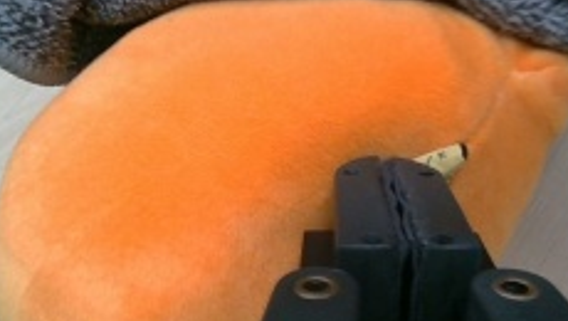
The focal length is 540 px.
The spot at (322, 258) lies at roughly 9 cm from the camera.
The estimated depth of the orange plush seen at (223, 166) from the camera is 10 cm.
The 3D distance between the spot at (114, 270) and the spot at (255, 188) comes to 3 cm.
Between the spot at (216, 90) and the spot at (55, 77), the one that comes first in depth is the spot at (216, 90).
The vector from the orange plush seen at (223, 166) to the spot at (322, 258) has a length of 3 cm.
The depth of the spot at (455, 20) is 12 cm.
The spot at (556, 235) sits 17 cm from the camera.
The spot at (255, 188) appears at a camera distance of 10 cm.
